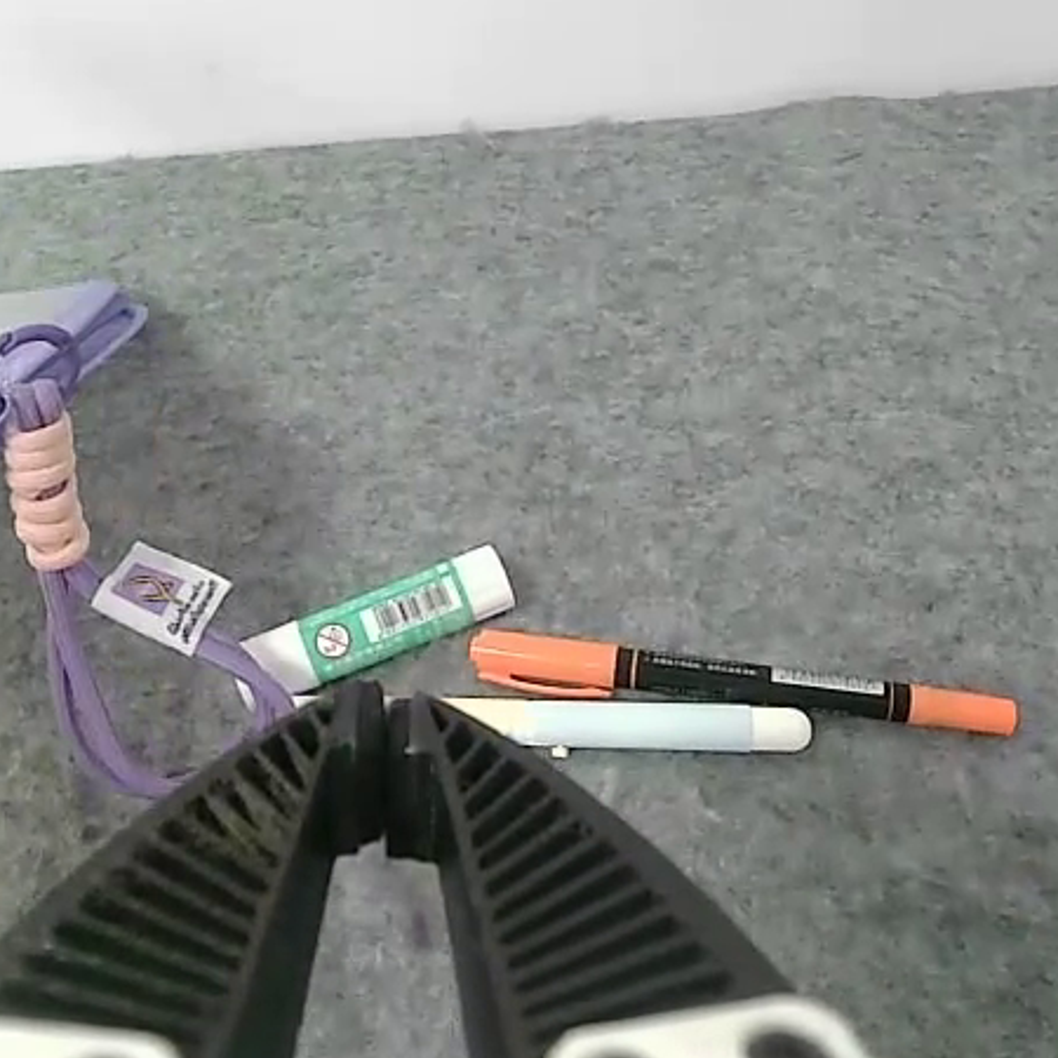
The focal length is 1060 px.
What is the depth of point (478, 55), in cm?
45.0
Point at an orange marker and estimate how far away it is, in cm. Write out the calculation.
Location: (539, 664)
Opposite edges: (472, 657), (1015, 722)
Size in the image = sqrt((1015 - 472)**2 + (722 - 657)**2) = 547 px
Actual size ~ 13.1 cm
Depth = focal length * actual size / size in the image = 1060 * 13.1 / 547 = 25.4 cm
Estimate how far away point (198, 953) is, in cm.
8.5
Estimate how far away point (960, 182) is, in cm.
36.5
